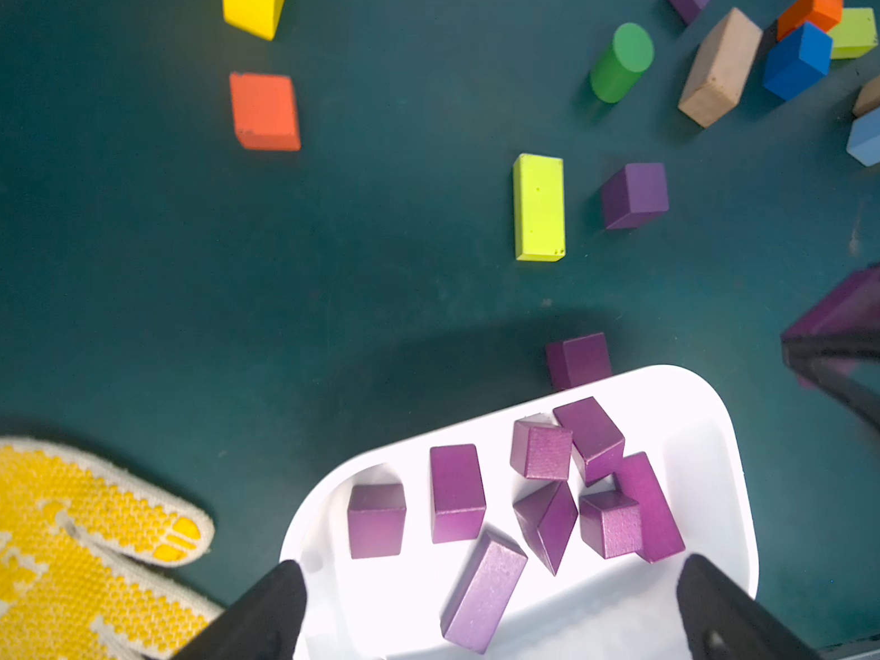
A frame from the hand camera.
Question: Tell me how wide the green cylinder is. Give it in mm. Use a full sentence.
Answer: The real-world width of the green cylinder is close to 27 mm.

Question: The white tray — depth, in mm? Use a full sentence.
Answer: In this image, the depth of the white tray is roughly 253 mm.

